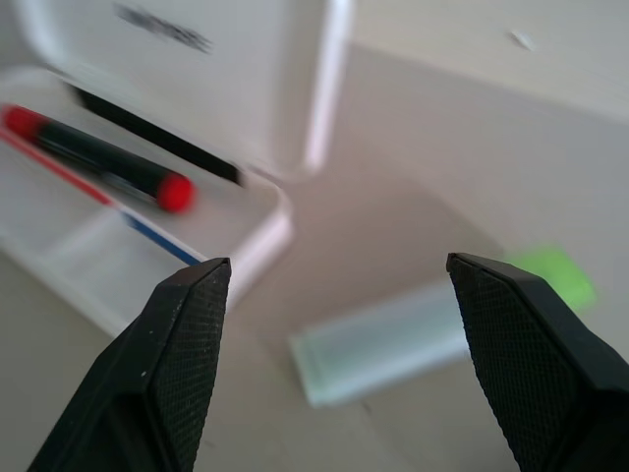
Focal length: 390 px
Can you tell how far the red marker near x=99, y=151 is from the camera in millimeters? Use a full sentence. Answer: Relative to the camera, the red marker near x=99, y=151 sits at a depth of 176 mm.
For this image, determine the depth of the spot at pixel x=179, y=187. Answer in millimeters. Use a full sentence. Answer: Measured from the camera, the spot at pixel x=179, y=187 is 166 mm away.
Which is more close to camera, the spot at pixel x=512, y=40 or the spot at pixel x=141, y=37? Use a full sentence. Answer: In this photo, of the spot at pixel x=512, y=40 and the spot at pixel x=141, y=37, the one closer to the camera is the spot at pixel x=141, y=37.
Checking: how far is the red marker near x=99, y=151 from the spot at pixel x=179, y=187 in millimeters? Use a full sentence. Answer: The actual distance between the red marker near x=99, y=151 and the spot at pixel x=179, y=187 is close to 45 mm.
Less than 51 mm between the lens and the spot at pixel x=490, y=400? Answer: nope
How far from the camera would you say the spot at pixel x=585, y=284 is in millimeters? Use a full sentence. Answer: From the viewpoint of this photo, the spot at pixel x=585, y=284 is 148 mm away.
